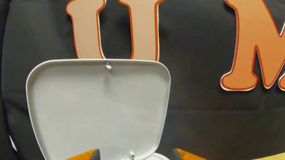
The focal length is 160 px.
Input: between the surface at (89,80) and the surface at (194,75) which is further from camera
A. the surface at (89,80)
B. the surface at (194,75)
Output: B
Input: What is the distance between the camera and the surface at (16,146)?
A. 0.877 meters
B. 0.482 meters
C. 0.265 meters
D. 1.594 meters
Output: B
Input: Find the difference in distance from the camera, the surface at (18,73) versus the surface at (226,21).
A. 0.064 meters
B. 0.101 meters
Output: B
Input: How far is the surface at (209,49) away from the surface at (89,80)?
A. 0.342 meters
B. 0.982 meters
C. 0.579 meters
Output: A
